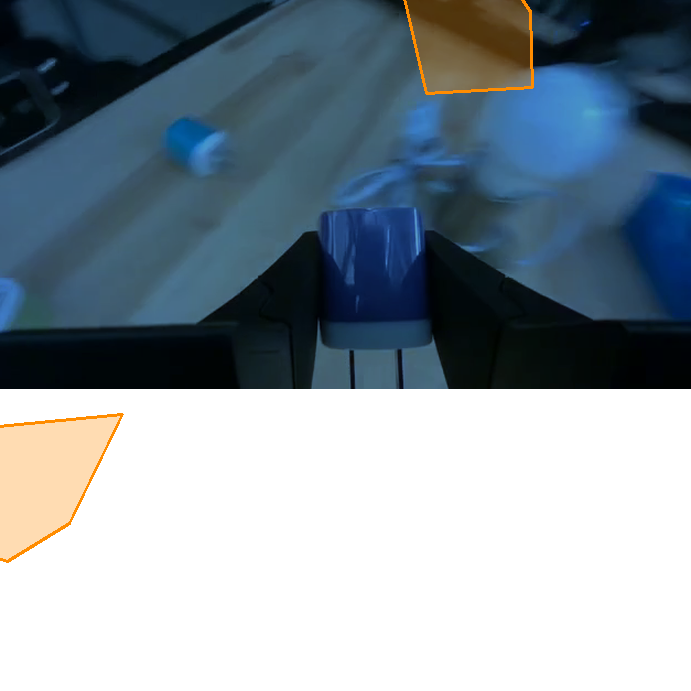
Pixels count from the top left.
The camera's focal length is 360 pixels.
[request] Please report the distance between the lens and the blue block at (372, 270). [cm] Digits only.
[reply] 8.8
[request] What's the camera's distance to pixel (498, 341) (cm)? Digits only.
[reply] 6.1
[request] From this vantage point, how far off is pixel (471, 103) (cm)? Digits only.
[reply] 39.1
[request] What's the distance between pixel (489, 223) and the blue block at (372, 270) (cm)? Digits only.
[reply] 16.7
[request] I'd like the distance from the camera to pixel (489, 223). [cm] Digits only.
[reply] 23.1
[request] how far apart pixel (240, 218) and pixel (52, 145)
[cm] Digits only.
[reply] 14.4
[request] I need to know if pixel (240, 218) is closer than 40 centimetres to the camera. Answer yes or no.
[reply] yes
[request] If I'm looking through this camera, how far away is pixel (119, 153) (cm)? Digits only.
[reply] 25.9
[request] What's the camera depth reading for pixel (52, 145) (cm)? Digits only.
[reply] 25.1
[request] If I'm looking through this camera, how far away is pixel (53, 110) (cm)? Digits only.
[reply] 24.7
